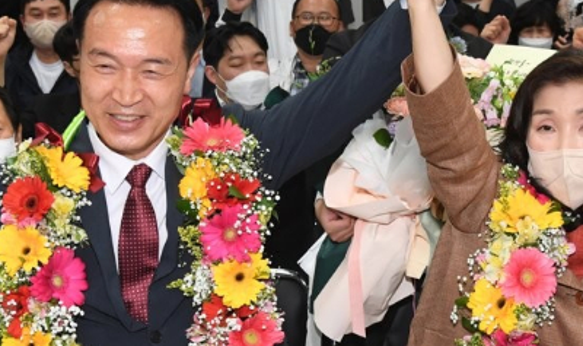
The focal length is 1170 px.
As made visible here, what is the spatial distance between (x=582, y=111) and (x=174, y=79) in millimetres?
918

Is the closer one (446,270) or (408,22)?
(408,22)

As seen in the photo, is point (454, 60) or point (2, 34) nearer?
point (454, 60)

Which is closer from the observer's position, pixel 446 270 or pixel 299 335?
pixel 446 270

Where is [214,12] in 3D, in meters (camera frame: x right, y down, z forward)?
(-0.48, -1.00, 7.29)

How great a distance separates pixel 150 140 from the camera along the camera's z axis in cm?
253

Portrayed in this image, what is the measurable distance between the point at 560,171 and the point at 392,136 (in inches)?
42.6

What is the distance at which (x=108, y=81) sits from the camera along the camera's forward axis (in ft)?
8.07

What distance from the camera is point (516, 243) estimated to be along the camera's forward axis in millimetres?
2674

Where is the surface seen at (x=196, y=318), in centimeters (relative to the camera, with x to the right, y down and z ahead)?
(-20, 31, 250)

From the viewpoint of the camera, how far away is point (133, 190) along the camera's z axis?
2.54 m

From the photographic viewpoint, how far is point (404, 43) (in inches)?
93.9

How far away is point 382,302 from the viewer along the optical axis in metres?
3.65

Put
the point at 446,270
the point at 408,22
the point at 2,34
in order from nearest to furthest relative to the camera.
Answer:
the point at 408,22, the point at 446,270, the point at 2,34

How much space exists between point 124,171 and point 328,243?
1417mm

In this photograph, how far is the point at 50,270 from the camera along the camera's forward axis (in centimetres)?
251

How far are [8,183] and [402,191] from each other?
1336 millimetres

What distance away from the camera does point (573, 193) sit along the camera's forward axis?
8.67 ft

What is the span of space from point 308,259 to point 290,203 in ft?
2.38

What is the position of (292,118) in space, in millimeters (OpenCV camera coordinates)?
(2, -117, 2533)

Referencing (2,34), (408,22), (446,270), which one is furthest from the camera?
(2,34)

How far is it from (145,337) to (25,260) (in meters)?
0.31

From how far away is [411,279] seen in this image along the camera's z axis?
3.65m
